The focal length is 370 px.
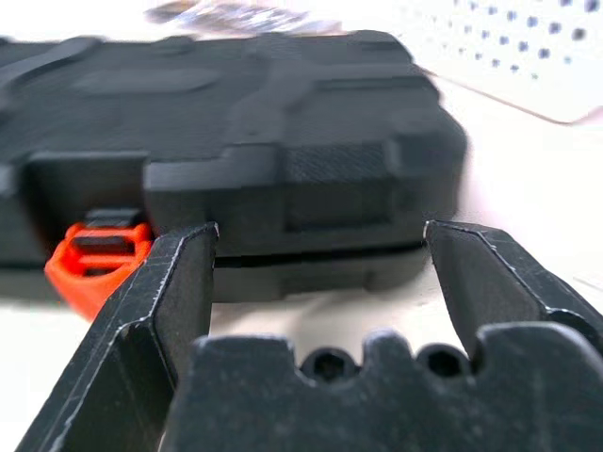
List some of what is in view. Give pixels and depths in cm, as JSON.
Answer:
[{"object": "latch", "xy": [95, 258], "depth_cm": 11.2}]

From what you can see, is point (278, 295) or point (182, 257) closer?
point (182, 257)

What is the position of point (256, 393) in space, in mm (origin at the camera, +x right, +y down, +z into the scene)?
(-5, 21, 46)

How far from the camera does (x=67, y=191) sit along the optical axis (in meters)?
0.111

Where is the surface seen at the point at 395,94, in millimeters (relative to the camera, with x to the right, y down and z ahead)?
(36, -48, 138)

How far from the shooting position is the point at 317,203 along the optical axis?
11.0 cm

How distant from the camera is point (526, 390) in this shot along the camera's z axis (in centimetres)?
4.4

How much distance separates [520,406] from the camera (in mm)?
43

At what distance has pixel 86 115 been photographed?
125 mm

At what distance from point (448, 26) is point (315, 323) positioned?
0.244 meters

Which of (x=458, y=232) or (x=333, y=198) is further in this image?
(x=333, y=198)

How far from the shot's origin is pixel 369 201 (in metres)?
0.112

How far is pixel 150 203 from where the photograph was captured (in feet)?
0.344

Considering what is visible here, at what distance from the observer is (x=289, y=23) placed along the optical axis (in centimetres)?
35.3

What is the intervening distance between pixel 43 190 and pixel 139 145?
0.106ft

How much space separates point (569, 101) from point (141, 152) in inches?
10.60

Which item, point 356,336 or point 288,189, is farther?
point 356,336

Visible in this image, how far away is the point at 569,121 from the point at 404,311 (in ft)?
0.727
